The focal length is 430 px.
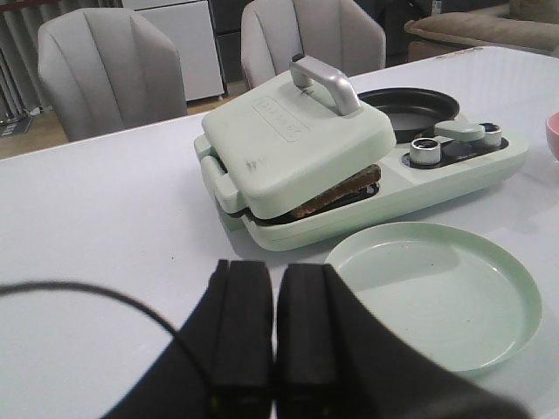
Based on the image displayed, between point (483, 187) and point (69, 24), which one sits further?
point (69, 24)

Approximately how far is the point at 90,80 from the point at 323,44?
844 millimetres

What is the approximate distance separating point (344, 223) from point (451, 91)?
543 mm

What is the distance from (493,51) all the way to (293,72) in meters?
0.76

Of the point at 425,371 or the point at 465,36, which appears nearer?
the point at 425,371

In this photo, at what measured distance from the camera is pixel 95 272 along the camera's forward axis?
48.3 centimetres

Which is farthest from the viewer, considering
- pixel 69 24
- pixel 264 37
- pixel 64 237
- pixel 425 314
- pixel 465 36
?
pixel 465 36

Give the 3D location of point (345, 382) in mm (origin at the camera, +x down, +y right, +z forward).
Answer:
(33, 11, 74)

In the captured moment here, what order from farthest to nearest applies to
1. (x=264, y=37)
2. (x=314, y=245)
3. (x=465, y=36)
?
(x=465, y=36)
(x=264, y=37)
(x=314, y=245)

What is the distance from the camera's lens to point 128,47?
62.80 inches

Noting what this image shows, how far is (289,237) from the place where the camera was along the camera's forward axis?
1.388 feet

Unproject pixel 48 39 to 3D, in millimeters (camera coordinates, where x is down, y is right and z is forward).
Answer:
(-507, -780, 1455)

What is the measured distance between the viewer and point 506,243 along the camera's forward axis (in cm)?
44.6

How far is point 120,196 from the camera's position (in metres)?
0.63

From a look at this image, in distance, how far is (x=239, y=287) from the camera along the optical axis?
98 mm

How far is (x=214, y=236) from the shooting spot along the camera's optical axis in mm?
516

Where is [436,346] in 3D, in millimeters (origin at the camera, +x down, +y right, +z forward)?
(124, 124, 343)

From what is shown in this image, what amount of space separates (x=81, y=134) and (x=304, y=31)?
0.85 meters

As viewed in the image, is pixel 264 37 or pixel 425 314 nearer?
pixel 425 314

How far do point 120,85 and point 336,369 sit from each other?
1.72 meters

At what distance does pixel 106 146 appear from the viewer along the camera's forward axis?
2.656 ft

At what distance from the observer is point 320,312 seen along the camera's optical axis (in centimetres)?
9.4

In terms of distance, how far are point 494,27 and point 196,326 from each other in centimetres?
179.4
